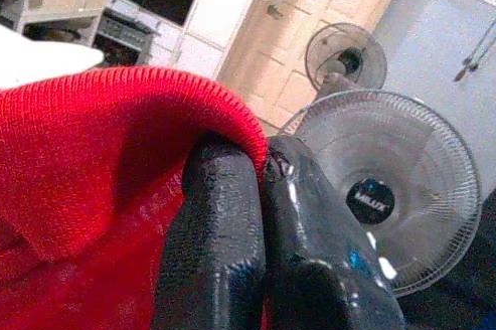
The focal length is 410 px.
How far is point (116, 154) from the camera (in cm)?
8.7
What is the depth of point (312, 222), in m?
0.063
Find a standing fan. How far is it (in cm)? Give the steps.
Location: (395, 179)
Opposite edges: (351, 92), (456, 262)
Size in pixels = sqrt((456 - 351)^2 + (262 - 92)^2) = 200 px
True size ≈ 37.2 cm
Distance = focal length * true size / size in pixels = 410 * 37.2 / 200 = 76.3 cm
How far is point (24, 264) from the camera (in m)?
0.103
